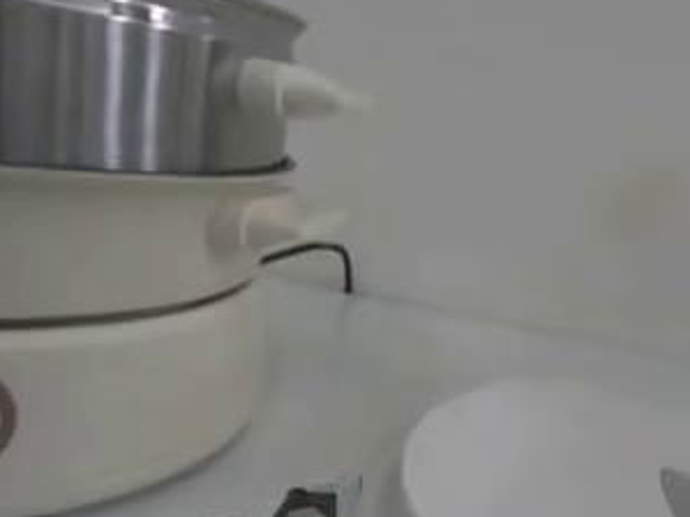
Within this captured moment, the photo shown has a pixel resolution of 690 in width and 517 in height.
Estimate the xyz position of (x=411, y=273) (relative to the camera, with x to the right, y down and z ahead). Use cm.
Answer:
(6.5, 1.4, 72.7)

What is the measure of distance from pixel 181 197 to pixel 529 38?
433 millimetres

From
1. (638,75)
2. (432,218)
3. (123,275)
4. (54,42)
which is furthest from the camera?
(432,218)

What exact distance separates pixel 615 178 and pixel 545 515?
1.254 feet

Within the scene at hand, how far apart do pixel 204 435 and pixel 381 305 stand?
0.359 m

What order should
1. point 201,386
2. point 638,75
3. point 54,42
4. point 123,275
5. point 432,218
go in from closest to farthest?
1. point 54,42
2. point 123,275
3. point 201,386
4. point 638,75
5. point 432,218

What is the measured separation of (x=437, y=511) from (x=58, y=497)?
0.157 metres

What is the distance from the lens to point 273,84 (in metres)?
0.337

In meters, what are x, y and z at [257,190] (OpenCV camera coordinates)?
(-0.037, -0.030, 0.357)

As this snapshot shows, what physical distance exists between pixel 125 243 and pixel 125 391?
0.063 meters

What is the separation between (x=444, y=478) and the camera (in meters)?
0.375

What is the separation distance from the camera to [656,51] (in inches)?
24.82

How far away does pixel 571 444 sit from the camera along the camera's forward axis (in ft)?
1.468

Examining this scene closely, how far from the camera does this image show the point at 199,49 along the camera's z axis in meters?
0.323

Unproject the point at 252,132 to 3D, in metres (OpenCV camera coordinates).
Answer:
(-0.039, -0.055, 0.357)

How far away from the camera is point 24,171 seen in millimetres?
289

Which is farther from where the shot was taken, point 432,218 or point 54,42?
point 432,218

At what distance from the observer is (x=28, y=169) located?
0.948 ft

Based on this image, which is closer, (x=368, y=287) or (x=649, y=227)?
(x=649, y=227)

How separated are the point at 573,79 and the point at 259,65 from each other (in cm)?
39.7

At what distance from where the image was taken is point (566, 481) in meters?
0.404

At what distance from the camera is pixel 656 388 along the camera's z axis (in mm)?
584

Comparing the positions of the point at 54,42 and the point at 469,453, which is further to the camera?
the point at 469,453
